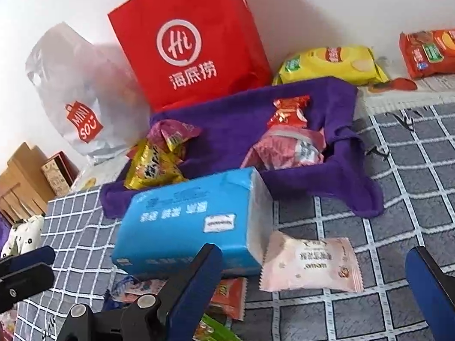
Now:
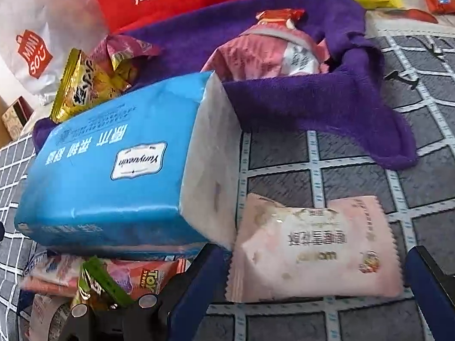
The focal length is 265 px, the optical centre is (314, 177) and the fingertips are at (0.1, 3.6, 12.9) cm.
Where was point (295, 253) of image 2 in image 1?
[304, 263]
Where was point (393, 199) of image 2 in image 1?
[366, 236]
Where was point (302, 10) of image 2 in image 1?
[308, 97]
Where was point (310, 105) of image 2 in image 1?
[314, 183]
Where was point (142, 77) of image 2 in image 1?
[191, 154]
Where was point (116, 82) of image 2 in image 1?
[171, 158]
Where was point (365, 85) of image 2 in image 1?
[346, 169]
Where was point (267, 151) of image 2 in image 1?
[289, 212]
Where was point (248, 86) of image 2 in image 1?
[276, 174]
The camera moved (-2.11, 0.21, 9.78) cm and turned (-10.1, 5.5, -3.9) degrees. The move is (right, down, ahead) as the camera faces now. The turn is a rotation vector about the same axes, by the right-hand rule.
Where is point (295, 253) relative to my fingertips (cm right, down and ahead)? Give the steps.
In image 1: (304, 263)
Lens distortion: too large to triangulate
Depth by eye ~ 10.9 cm
Right of the camera ~ -0.8 cm
Down from the camera ~ 3.3 cm
Offset = (right, down, depth) - fingertips = (-0.8, 3.3, 10.9) - (0.1, 3.6, 12.9) = (-0.9, -0.3, -2.0) cm
Would closing now pinch that exact spot? yes
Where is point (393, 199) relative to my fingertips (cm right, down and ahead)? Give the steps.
In image 1: (366, 236)
Lens distortion: small
Corrected for the turn = (366, 236) rotated by (10.1, -5.5, 3.9) degrees = (337, 190)
Shift in x = 337 - 393 = -56 px
Pixels from centre = 337 - 314 = 23 px
Depth = (focal length * move right - pixels from centre * move ahead) / shift = (265 * (-2.11) - 23 * 9.78) / (-56) = (-559.15 - 224.94) / (-56) = -784.09 / (-56) = 14.0 cm
Right of the camera ~ 4.4 cm
Down from the camera ~ 1.2 cm
Offset = (right, down, depth) - fingertips = (4.4, 1.2, 14.0) - (0.1, 3.6, 12.9) = (4.3, -2.4, 1.1) cm
Would closing now pinch that exact spot? no
